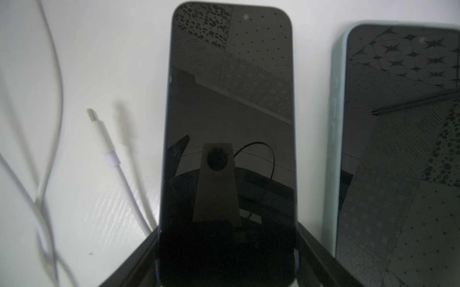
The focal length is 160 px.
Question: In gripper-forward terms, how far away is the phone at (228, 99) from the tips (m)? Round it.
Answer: 0.03 m.

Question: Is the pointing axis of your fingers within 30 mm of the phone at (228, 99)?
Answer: No.

